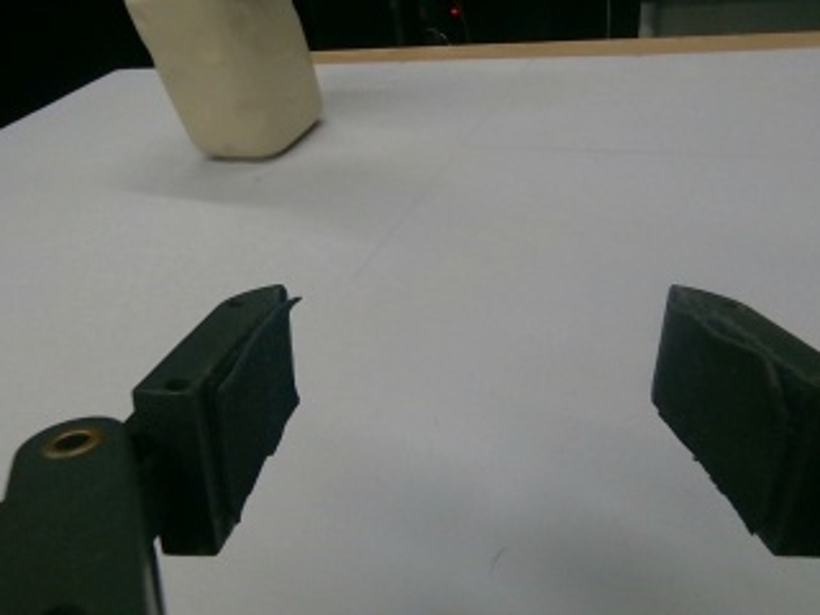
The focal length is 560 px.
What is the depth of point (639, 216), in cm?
25.9
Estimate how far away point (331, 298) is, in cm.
25.4
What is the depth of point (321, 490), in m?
0.179
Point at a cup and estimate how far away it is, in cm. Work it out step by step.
Pixel: (234, 78)
Opposite edges: (160, 79), (316, 79)
Size in the image = 316 − 160 = 156 px
Real size ≈ 10.0 cm
Depth = focal length × real size / size in the image = 560 × 10.0 / 156 = 35.9 cm
